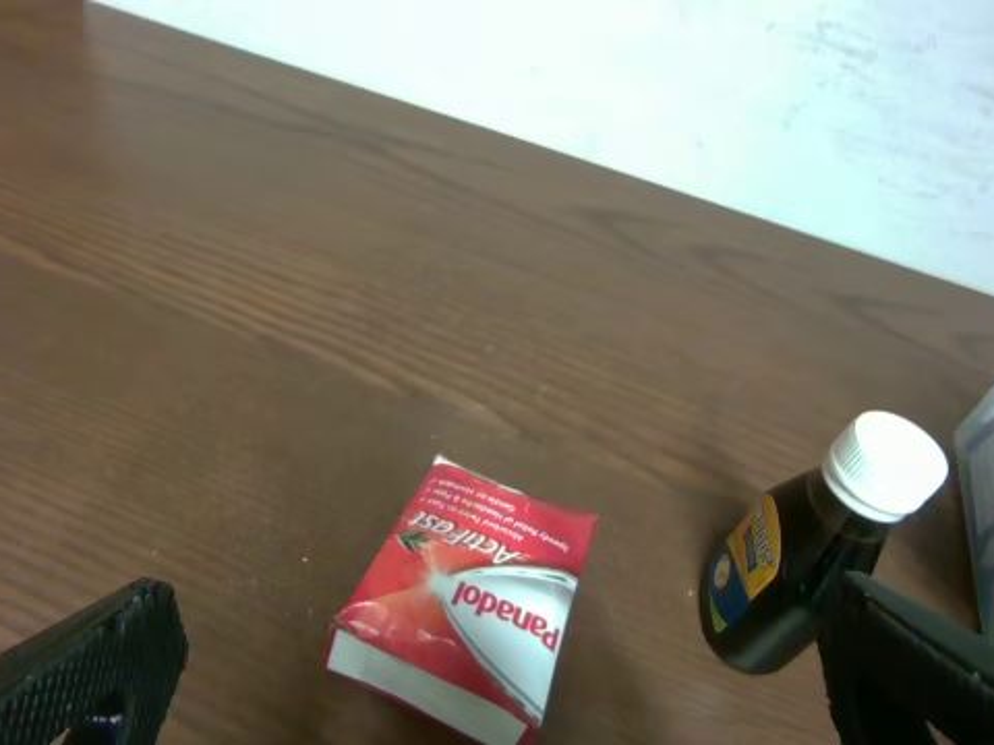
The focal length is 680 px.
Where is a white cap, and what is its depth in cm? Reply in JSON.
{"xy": [883, 468], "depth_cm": 20.3}
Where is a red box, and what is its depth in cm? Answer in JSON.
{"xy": [450, 621], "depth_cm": 21.7}
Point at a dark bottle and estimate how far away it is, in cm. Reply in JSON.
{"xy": [808, 537], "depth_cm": 22.3}
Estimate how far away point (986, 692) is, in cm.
6.4
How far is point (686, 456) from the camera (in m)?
0.35
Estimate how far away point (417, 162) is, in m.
0.53
